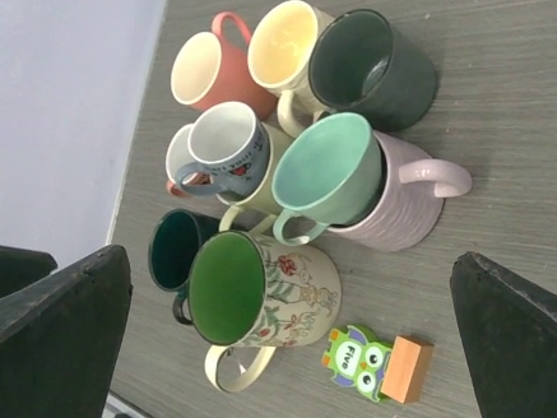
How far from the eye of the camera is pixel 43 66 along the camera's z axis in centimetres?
81.5

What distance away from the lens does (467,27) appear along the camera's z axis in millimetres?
498

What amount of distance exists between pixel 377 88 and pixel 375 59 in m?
0.092

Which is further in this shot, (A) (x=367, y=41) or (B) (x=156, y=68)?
(B) (x=156, y=68)

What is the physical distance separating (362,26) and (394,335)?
0.911 feet

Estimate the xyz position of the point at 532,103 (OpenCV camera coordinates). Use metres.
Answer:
(0.210, -0.087, 0.445)

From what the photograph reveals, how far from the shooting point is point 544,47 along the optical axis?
0.446 m

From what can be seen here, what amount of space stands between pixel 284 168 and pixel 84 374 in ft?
1.150

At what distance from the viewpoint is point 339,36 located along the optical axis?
1.637 ft

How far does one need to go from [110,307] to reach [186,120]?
648mm

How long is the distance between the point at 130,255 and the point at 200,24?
0.342 m

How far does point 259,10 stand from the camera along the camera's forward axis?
700 millimetres

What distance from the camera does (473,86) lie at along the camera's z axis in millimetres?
484

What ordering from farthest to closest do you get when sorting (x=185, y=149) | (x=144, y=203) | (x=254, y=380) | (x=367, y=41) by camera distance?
(x=144, y=203)
(x=185, y=149)
(x=254, y=380)
(x=367, y=41)

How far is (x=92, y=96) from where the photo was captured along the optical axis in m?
0.874

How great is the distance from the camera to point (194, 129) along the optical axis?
1.698ft

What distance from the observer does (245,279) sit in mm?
512

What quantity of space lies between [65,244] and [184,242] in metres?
0.339

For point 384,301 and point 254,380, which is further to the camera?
point 254,380

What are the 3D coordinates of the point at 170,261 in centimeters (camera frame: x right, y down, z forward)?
(-12.0, 5.9, 62.2)

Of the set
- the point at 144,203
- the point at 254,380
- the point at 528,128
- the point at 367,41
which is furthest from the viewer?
the point at 144,203

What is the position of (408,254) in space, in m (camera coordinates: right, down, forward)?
(0.118, 0.041, 0.498)

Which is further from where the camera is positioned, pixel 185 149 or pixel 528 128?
pixel 185 149
